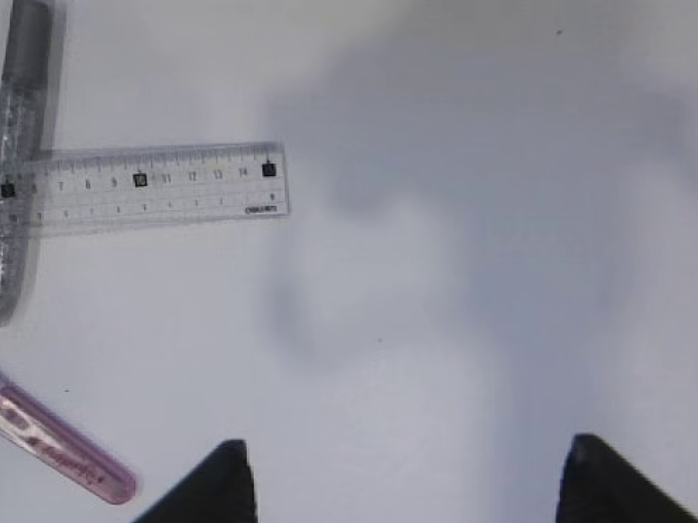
In top-left-origin pixel coordinates, would checking whether the y of the ruler at (x=76, y=193) is below the y of the silver glue pen at (x=23, y=85) numerically return true?
Options: yes | no

no

Would the test x > width / 2 evaluate to true for the silver glue pen at (x=23, y=85)?
Options: yes | no

no

If you cut the picture in two and binned the half without the silver glue pen at (x=23, y=85), which half, left or right, did you bin?
Options: right | left

right

Looking through the wrist camera, on which side of the gripper would you not find the ruler at (x=76, y=193): right or left?
Options: right | left

right

